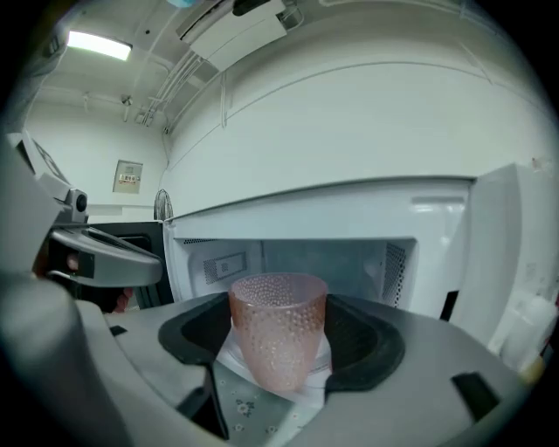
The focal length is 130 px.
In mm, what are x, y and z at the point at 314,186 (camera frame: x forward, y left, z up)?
(71, -20, 23)

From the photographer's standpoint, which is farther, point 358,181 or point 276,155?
point 276,155

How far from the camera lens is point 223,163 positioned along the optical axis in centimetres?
103.6

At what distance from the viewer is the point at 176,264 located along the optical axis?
0.591ft

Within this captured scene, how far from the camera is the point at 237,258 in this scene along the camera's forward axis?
33.9 centimetres

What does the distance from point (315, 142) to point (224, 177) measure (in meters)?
0.76

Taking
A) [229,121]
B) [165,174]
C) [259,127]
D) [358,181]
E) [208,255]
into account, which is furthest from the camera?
[165,174]

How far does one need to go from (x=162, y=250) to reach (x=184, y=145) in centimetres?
208.2

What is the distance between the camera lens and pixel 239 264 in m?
0.35

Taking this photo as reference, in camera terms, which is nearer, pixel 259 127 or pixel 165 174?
pixel 259 127

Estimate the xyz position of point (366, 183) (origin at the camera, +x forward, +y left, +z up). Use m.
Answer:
(0.059, -0.044, 0.022)

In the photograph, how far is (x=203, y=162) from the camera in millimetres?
1192

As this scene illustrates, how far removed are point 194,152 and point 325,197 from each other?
1844 mm

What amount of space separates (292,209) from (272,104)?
116.7 centimetres

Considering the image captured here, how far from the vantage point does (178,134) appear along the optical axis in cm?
158.6

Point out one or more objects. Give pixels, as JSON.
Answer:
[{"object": "pink dimpled cup", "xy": [278, 325]}, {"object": "open white microwave", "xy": [349, 261]}]

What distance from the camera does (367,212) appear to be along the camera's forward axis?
60 mm

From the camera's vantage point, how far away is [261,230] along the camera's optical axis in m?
0.09
